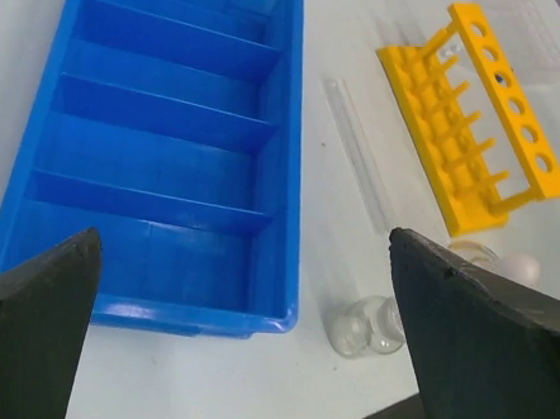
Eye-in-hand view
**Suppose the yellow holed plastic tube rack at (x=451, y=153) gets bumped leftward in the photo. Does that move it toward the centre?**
yes

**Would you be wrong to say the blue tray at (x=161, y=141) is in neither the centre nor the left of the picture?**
yes

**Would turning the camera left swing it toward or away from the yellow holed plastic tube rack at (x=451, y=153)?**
away from

